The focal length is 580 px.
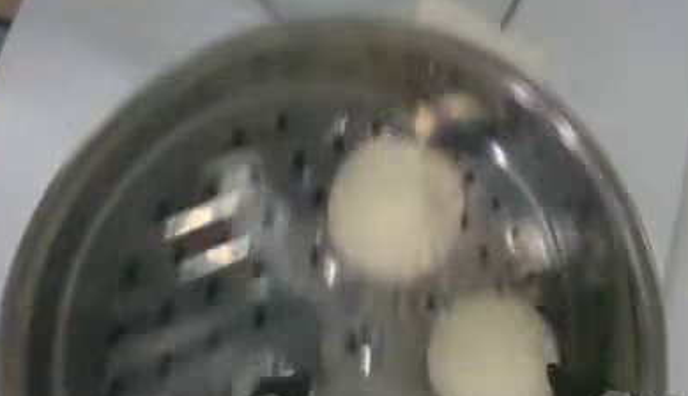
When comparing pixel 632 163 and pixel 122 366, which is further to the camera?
pixel 632 163

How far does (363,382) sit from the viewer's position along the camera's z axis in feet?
1.01

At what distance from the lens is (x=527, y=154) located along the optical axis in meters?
0.31

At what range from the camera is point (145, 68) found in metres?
0.47

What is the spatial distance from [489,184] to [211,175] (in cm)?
15.6

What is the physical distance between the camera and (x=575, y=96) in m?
0.54

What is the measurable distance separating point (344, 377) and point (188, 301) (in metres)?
0.09

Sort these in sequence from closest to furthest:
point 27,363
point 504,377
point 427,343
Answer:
1. point 27,363
2. point 504,377
3. point 427,343

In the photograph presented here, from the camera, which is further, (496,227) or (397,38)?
(496,227)

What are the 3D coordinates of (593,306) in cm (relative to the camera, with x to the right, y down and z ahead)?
(13.8, 6.0, 30.6)

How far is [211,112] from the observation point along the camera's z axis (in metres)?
0.31

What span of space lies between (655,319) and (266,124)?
23.0 cm

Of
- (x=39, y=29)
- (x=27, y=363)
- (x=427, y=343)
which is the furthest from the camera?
(x=39, y=29)

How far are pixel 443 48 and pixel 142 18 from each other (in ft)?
0.92

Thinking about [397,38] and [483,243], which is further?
[483,243]

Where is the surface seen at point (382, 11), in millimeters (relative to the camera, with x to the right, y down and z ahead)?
(35, -160, 515)

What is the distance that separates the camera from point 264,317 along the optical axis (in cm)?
30.6

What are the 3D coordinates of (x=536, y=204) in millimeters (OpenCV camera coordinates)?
(112, 3, 328)

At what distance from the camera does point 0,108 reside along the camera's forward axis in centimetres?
44.0

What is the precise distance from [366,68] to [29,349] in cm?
19.5

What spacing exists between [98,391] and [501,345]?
19.7 cm

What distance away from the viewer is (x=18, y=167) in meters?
0.43

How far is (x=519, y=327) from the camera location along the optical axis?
296 mm
